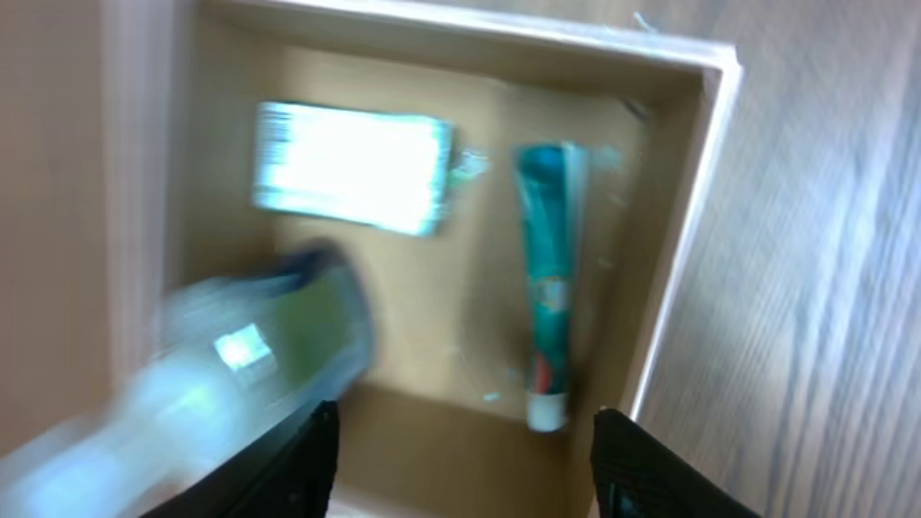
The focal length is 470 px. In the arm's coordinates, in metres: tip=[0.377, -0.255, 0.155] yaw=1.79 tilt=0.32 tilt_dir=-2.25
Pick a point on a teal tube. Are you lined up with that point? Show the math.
Teal tube: pixel (549, 274)
Going straight down, the gripper lands at: (521, 264)
Error right in the image: about 0.015 m
Error up in the image: about -0.002 m
Image right, in the arm's axes = (cos(yaw), sin(yaw)) = (cos(1.79), sin(1.79)) = (-0.217, 0.976)
Image up, in the arm's axes = (-sin(yaw), cos(yaw)) = (-0.976, -0.217)
Move = error right * image right + error up * image up = 0.015 * (-0.217, 0.976) + (-0.002) * (-0.976, -0.217) = (-0.001, 0.015) m
New position = tip + move = (0.377, -0.255) + (-0.001, 0.015) = (0.376, -0.240) m
Distance to move = sqrt((-0.001)^2 + 0.015^2) = 0.015 m
Lined up (within 0.02 m)? 0.015 < 0.02, so yes
